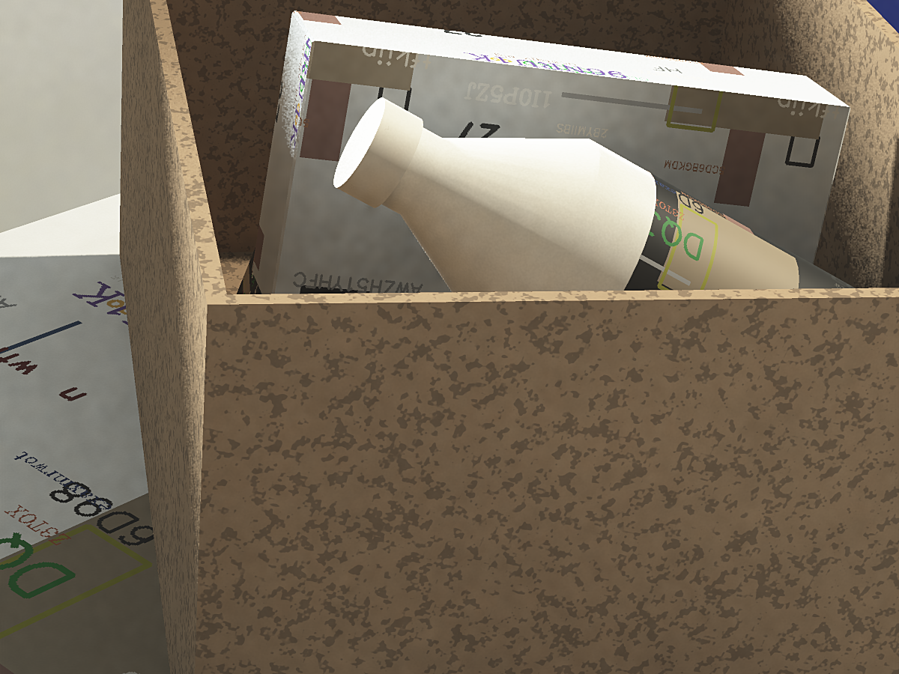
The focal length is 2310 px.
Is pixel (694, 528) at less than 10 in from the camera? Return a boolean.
false
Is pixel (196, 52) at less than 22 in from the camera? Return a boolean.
false
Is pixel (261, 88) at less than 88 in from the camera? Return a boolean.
true
